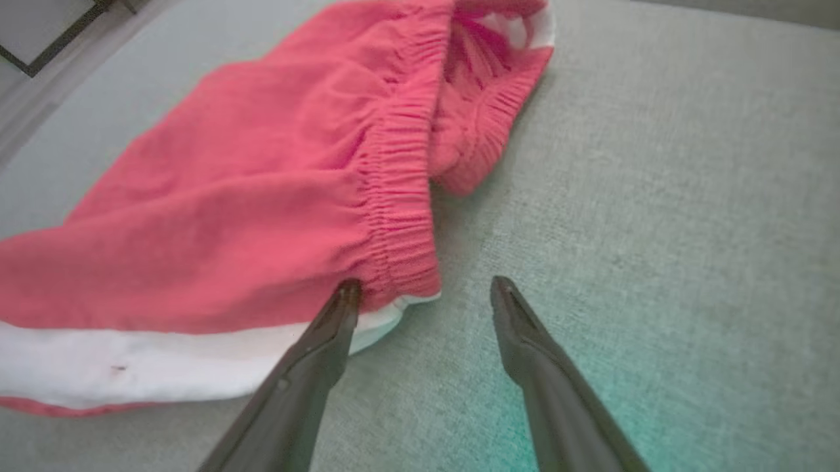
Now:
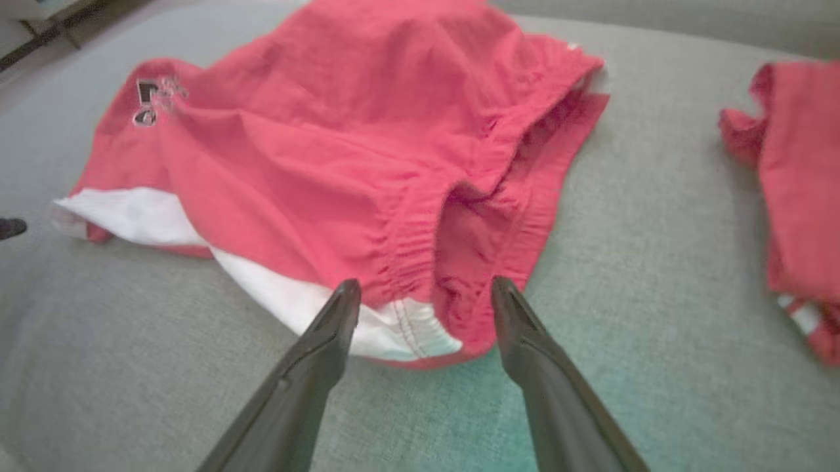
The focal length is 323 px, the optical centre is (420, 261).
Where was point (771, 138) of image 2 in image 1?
out of view
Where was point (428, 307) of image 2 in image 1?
moved
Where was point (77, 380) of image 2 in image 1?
out of view
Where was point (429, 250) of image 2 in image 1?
moved
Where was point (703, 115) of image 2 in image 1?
out of view
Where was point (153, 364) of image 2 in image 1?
out of view
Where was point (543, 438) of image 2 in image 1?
on the gripper
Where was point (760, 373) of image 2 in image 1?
out of view
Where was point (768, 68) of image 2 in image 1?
out of view
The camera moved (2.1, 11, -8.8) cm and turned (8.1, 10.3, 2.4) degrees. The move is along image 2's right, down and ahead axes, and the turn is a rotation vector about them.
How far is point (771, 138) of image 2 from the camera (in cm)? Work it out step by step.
In image 1: out of view, so can't triangulate
Estimated depth ~ 13.8 cm
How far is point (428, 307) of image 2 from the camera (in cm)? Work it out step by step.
In image 1: it moved, so can't triangulate
Estimated depth ~ 10.3 cm
